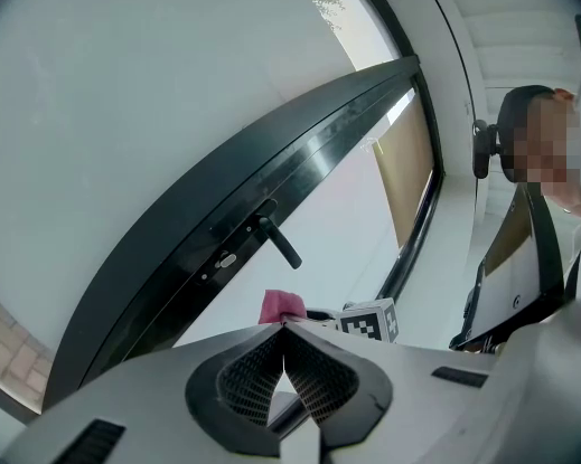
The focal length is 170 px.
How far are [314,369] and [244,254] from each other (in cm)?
23.4

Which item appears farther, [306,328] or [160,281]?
[160,281]

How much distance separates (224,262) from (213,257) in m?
0.02

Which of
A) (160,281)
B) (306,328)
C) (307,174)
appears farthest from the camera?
(307,174)

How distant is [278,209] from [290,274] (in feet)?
0.59

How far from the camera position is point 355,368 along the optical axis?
0.05 meters

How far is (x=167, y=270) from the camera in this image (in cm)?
20.2

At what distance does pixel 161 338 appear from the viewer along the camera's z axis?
0.718 ft

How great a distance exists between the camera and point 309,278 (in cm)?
44.2

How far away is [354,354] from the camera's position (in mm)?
61

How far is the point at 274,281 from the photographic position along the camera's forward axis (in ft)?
1.24

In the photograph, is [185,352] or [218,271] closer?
[185,352]

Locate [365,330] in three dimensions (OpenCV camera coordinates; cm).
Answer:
(9.8, 12.8, 19.2)

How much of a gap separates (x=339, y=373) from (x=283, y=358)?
0.165ft

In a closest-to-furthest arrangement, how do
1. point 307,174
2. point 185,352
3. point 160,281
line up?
point 185,352 → point 160,281 → point 307,174

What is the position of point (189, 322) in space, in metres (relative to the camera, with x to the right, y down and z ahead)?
(-0.177, 0.160, 0.251)

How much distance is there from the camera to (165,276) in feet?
0.66

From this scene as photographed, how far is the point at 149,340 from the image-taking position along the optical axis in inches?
8.02

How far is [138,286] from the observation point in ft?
0.59

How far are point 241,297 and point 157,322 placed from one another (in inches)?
6.60

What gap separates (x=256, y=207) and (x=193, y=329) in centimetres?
27.8

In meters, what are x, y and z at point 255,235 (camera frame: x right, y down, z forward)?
(-0.059, 0.006, 0.284)

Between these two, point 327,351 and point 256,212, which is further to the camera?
point 256,212
